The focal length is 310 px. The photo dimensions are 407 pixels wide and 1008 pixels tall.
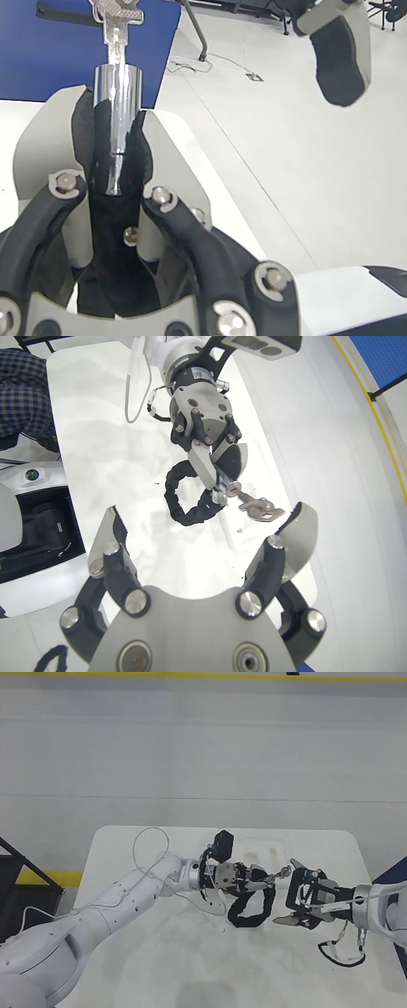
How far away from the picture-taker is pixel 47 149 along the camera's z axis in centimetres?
8.6

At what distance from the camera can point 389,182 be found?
2094 mm

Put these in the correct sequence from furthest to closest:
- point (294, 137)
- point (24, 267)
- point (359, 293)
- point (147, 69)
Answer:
point (294, 137) → point (359, 293) → point (147, 69) → point (24, 267)

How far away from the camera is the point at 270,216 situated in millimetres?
1519

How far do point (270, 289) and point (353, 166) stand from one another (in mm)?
2182

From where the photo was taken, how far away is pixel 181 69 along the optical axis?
242.6cm

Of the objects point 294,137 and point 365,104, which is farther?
point 365,104

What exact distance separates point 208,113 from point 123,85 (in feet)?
6.407

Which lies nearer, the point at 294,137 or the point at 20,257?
the point at 20,257

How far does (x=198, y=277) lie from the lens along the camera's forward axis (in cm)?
7.6

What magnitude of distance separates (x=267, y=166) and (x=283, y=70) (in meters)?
1.574

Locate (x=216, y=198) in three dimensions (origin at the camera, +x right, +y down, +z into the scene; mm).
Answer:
(19, 46, 512)

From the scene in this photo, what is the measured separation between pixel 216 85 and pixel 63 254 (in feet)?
7.914

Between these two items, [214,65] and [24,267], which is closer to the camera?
[24,267]

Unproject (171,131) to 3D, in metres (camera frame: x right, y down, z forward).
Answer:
(-0.060, -0.068, 0.612)

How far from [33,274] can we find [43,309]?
1.1 cm

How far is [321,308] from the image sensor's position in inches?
29.49

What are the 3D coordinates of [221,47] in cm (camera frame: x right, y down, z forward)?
(19.7, -119.1, 310.9)

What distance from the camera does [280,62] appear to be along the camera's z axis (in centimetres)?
320.1

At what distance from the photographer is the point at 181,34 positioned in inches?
121.84

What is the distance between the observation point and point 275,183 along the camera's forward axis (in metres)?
1.718

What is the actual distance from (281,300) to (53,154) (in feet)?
0.224

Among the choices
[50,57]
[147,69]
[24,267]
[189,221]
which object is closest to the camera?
[24,267]
